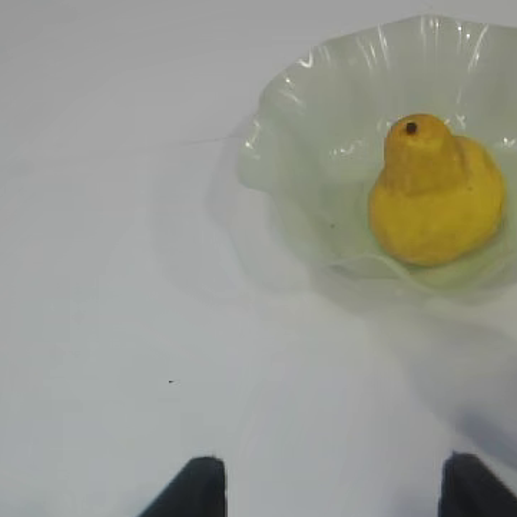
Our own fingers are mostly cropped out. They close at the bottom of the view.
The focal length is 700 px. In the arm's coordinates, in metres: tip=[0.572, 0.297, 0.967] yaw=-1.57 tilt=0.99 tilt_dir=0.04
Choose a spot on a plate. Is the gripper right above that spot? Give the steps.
Plate: at (291, 129)
Where the gripper would land: below the image
Offset right in the image ≈ -0.031 m
Offset up in the image ≈ 0.302 m
Image right, in the arm's axes = (cos(yaw), sin(yaw)) = (cos(-1.57), sin(-1.57)) = (0.001, -1.000)
Image up, in the arm's axes = (-sin(yaw), cos(yaw)) = (1.000, 0.001)
Move = offset right * image right + offset up * image up = -0.031 * (0.001, -1.000) + 0.302 * (1.000, 0.001) = (0.302, 0.031) m
Goal = tip + move = (0.572, 0.297) + (0.302, 0.031) = (0.874, 0.328) m
Distance to move = sqrt(0.302^2 + 0.031^2) = 0.304 m
Lined up (within 0.02 m)? 0.304 >= 0.02, so no
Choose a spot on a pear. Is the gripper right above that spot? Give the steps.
Pear: at (436, 194)
Where the gripper would land: below the image
Offset right in the image ≈ 0.048 m
Offset up in the image ≈ 0.219 m
Image right, in the arm's axes = (cos(yaw), sin(yaw)) = (cos(-1.57), sin(-1.57)) = (0.001, -1.000)
Image up, in the arm's axes = (-sin(yaw), cos(yaw)) = (1.000, 0.001)
Move = offset right * image right + offset up * image up = 0.048 * (0.001, -1.000) + 0.219 * (1.000, 0.001) = (0.219, -0.048) m
Goal = tip + move = (0.572, 0.297) + (0.219, -0.048) = (0.791, 0.249) m
Distance to move = sqrt(0.219^2 + (-0.048)^2) = 0.224 m
Lined up (within 0.02 m)? 0.224 >= 0.02, so no
